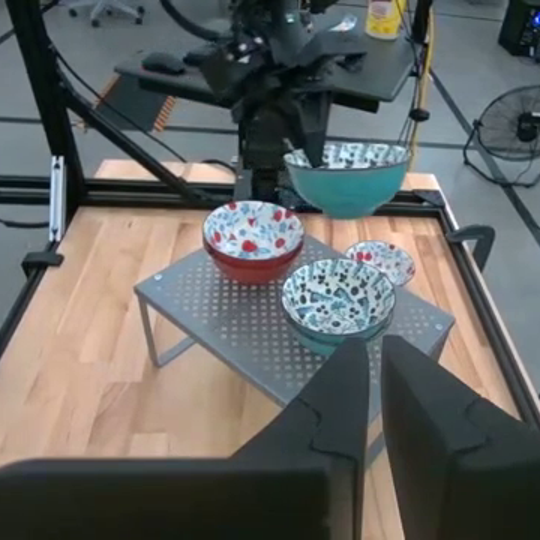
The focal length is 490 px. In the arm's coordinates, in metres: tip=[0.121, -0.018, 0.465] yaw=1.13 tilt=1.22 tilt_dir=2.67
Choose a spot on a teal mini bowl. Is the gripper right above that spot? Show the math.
Teal mini bowl: pixel (338, 296)
Where the gripper would land: below the image
Gap right in the image: about 0.021 m
Gap up in the image: about 0.286 m
Image right, in the arm's axes = (cos(yaw), sin(yaw)) = (cos(1.13), sin(1.13)) = (0.427, 0.904)
Image up, in the arm's axes = (-sin(yaw), cos(yaw)) = (-0.904, 0.427)
Move = gap right * image right + gap up * image up = 0.021 * (0.427, 0.904) + 0.286 * (-0.904, 0.427) = (-0.250, 0.141) m
New position = tip + move = (0.121, -0.018) + (-0.250, 0.141) = (-0.129, 0.123) m
Length of the move = sqrt((-0.250)^2 + 0.141^2) = 0.287 m
Lined up (within 0.02 m)? 0.287 >= 0.02, so no
